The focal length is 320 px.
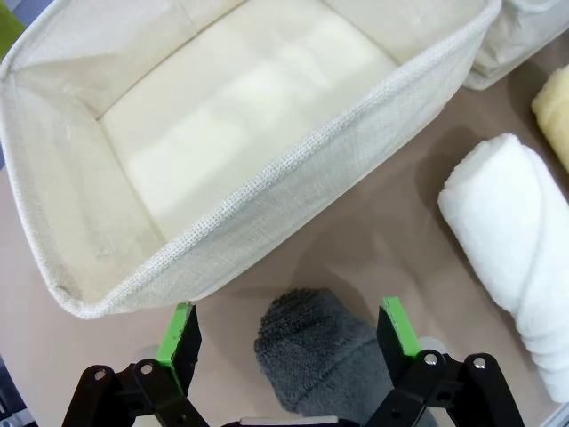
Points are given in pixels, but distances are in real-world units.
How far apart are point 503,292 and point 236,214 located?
18.8 centimetres

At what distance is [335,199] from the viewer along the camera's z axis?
247mm

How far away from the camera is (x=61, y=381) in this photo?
10.26 inches

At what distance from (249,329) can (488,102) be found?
288 millimetres

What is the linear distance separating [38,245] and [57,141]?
0.107m

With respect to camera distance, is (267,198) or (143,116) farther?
(143,116)

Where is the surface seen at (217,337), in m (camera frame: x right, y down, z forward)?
(-0.054, 0.096, 0.246)

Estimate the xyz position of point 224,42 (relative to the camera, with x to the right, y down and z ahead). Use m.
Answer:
(-0.056, -0.166, 0.270)

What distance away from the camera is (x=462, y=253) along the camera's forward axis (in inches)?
9.05

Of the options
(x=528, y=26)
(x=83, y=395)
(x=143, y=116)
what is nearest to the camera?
(x=83, y=395)

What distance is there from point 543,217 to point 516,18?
0.133 meters

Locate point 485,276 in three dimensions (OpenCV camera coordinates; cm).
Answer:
(14.1, 4.0, 19.2)

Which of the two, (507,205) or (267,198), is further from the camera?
(507,205)

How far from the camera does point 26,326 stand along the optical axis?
0.900 ft

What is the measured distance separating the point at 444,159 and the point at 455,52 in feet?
0.450

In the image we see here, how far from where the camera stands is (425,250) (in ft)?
0.769

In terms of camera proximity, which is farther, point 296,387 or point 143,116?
point 143,116

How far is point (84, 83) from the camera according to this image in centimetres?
22.6

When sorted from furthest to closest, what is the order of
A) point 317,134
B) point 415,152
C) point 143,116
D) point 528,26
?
point 143,116 → point 415,152 → point 528,26 → point 317,134

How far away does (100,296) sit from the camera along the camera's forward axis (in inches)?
5.69

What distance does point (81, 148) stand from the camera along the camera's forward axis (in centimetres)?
21.8

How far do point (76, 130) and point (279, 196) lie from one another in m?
0.200

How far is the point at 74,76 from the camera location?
0.696 ft
